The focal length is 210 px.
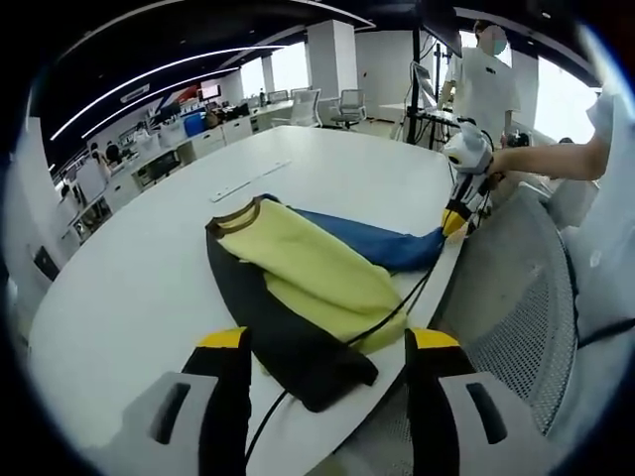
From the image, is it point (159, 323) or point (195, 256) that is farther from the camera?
point (195, 256)

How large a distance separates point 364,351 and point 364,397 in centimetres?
5.8

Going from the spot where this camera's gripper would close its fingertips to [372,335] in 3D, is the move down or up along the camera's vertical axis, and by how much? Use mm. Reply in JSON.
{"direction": "down", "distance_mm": 62}

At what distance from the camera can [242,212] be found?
452 mm

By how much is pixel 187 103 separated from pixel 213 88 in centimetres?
130.6

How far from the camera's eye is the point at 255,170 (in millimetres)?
662

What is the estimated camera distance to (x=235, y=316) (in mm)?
248

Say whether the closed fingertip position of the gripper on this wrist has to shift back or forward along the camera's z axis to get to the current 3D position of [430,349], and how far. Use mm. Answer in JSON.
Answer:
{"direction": "back", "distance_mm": 43}

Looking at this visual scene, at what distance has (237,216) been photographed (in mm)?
444

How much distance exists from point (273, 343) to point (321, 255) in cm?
16.5

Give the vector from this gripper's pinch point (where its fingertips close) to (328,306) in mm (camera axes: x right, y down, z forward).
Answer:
(5, 38, 148)

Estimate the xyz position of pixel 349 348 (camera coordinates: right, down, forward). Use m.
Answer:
(0.025, 0.122, 0.214)

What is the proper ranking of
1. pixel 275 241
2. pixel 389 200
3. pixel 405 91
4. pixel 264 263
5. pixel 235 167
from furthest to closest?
pixel 405 91, pixel 235 167, pixel 389 200, pixel 275 241, pixel 264 263

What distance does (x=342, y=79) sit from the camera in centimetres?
326.2

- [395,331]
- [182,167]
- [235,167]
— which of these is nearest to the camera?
[395,331]

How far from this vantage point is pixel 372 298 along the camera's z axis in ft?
0.849

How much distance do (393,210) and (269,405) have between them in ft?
1.360

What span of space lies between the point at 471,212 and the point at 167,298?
1.849 ft

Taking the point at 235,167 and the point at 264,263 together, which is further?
the point at 235,167

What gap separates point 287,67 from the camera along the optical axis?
14.348 feet

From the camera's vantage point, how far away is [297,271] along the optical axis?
12.18 inches

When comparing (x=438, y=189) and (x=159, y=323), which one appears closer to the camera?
(x=159, y=323)

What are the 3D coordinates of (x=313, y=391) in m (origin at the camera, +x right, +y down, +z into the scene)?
(-0.015, 0.159, 0.181)

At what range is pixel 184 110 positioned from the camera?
12.819 feet

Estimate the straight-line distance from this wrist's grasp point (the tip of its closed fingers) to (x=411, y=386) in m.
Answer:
0.068

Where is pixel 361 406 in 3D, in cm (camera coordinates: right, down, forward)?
(3.8, 18.2, 17.6)

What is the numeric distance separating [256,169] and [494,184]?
0.684 meters
